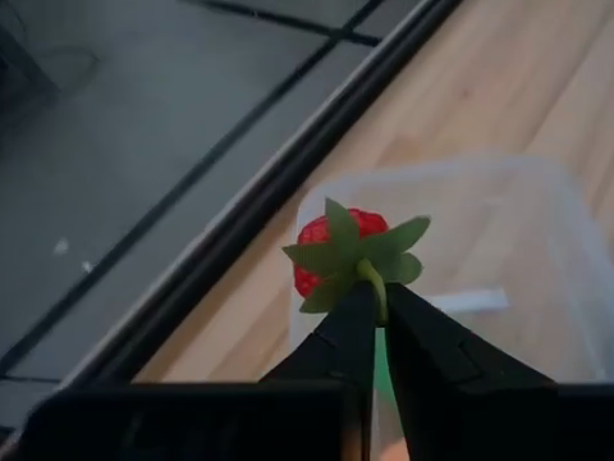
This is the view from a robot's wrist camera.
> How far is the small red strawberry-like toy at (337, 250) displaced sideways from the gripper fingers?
0.5 inches to the left
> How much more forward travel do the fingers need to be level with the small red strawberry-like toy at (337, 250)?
0.7 inches
